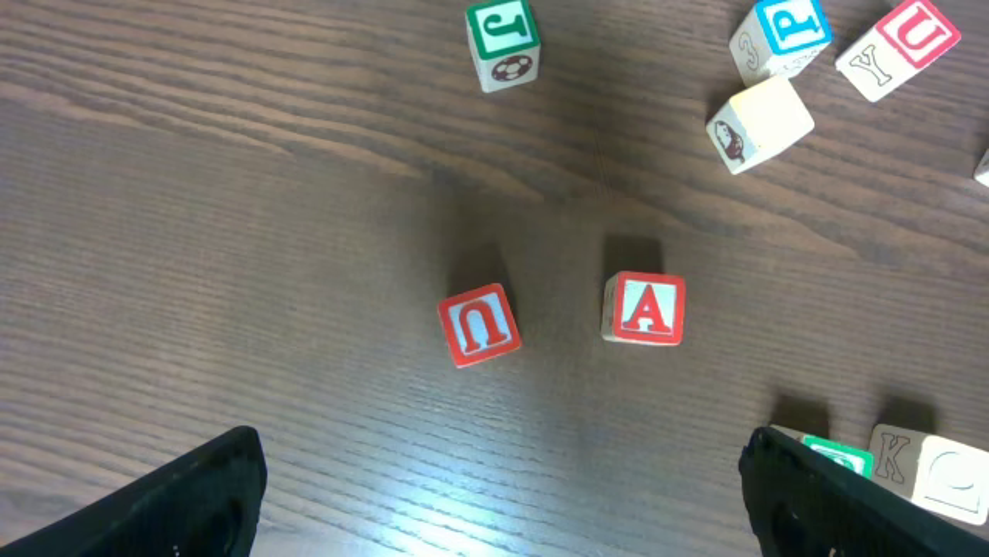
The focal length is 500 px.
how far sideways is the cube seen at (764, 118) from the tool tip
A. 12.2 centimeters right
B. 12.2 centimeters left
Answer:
A
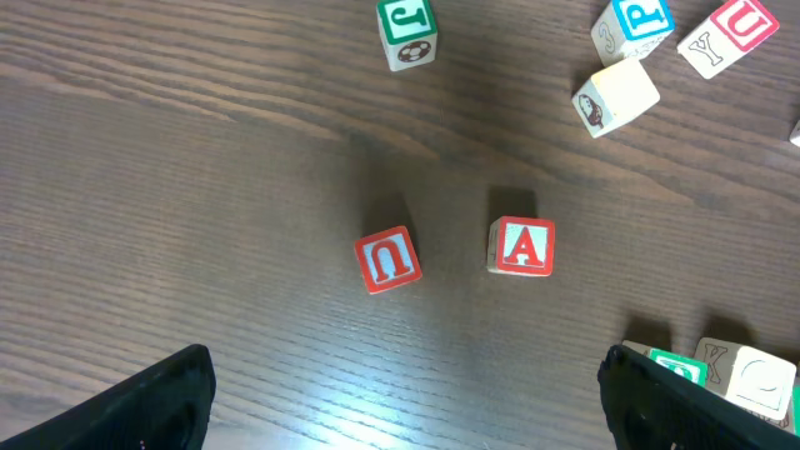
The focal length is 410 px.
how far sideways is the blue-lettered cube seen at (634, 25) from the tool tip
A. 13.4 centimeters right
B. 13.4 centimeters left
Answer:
A
